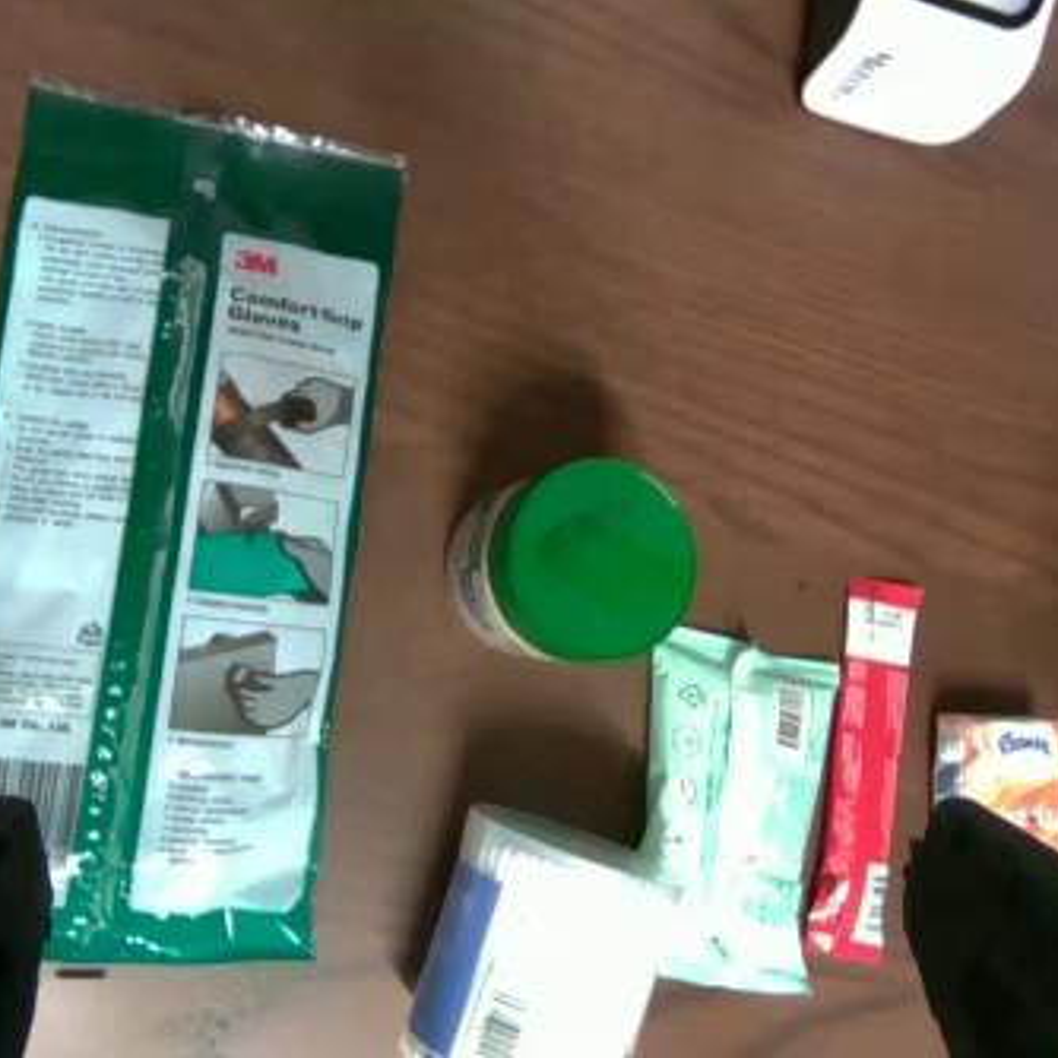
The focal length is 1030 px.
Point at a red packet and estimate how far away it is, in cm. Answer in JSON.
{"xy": [844, 917], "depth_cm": 41.9}
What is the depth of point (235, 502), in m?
0.367
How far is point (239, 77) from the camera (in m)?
0.404
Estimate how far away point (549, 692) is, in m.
0.407
